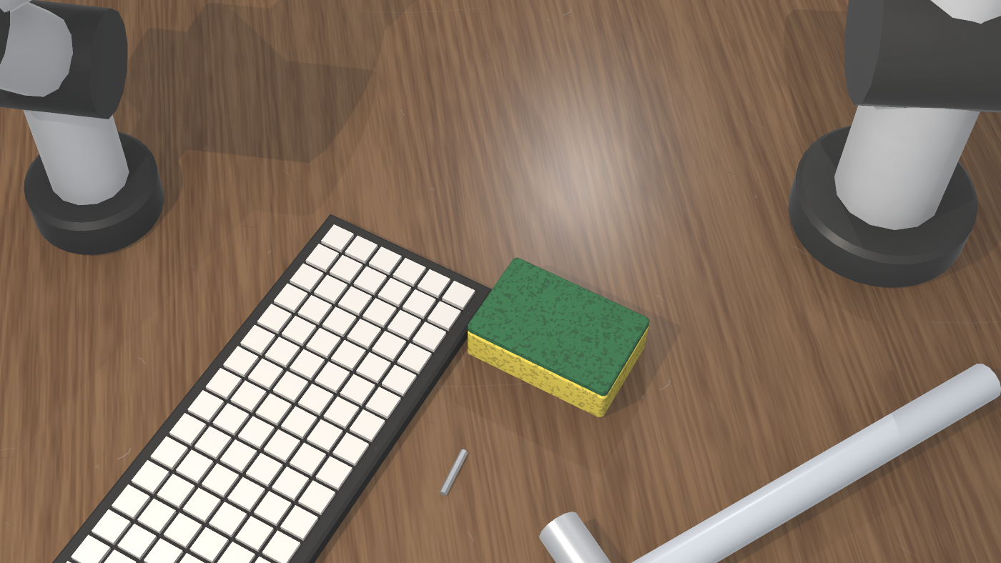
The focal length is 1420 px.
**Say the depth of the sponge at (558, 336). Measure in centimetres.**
90.4 cm

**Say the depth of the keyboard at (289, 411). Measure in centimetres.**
89.1 cm

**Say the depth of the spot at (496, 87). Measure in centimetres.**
107.3 cm

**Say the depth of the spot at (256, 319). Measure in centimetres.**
93.0 cm

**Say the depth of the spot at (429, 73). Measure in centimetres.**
108.0 cm

